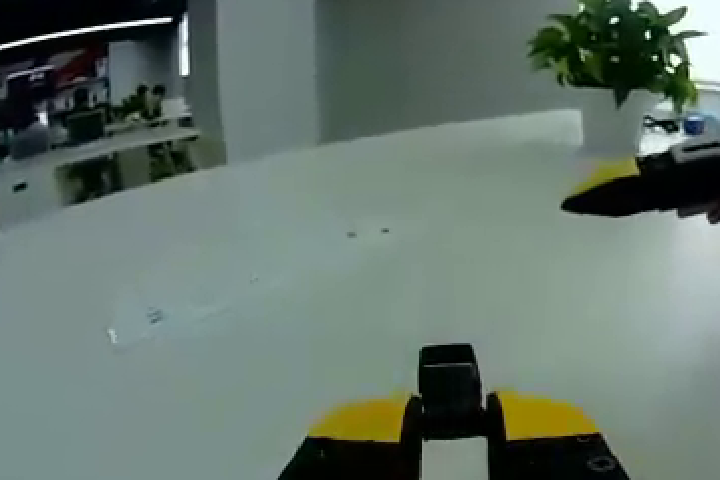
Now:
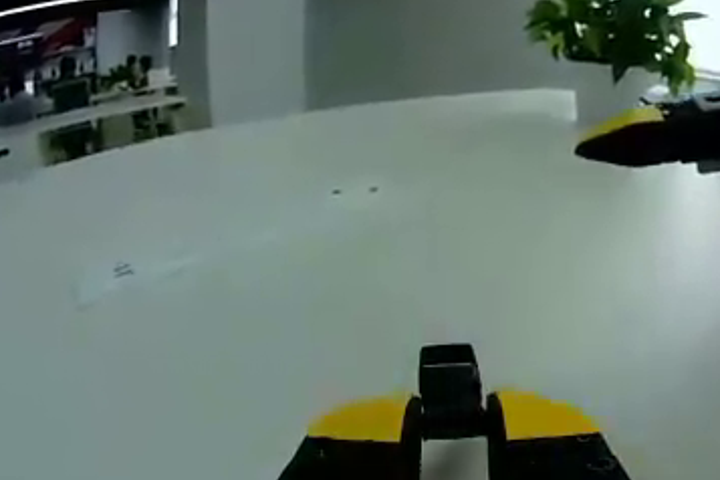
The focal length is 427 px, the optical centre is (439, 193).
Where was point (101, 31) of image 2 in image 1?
[113, 61]
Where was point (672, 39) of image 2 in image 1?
[673, 59]
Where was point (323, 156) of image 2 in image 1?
[336, 192]
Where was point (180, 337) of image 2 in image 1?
[211, 370]
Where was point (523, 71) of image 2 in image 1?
[529, 97]
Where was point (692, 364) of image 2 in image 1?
[675, 384]
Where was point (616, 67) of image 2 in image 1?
[618, 91]
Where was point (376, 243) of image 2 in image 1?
[387, 279]
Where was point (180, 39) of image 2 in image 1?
[191, 68]
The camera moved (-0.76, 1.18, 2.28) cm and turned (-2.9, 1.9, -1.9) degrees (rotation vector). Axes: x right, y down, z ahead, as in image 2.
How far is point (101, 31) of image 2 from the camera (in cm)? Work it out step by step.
Same point in image 1: (113, 61)
Lens distortion: too large to triangulate
Depth ≈ 374.4 cm
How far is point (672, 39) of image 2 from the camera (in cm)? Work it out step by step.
Same point in image 1: (673, 59)
Lens distortion: too large to triangulate
Depth ≈ 72.4 cm
